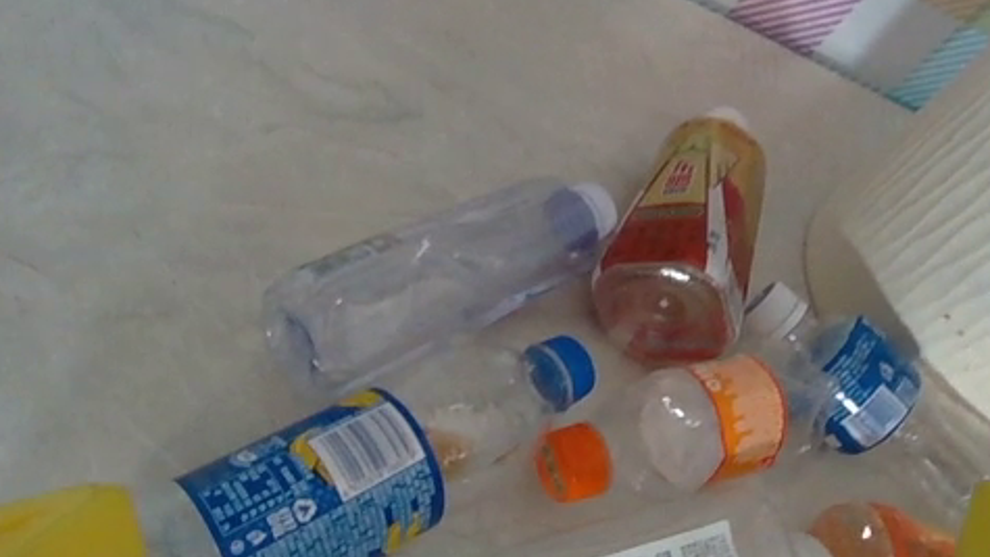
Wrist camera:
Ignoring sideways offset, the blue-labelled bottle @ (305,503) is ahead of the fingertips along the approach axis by 12 cm.
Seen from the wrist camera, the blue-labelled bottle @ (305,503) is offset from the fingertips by 8 cm left.
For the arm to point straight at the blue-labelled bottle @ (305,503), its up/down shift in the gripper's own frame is 12 cm down.
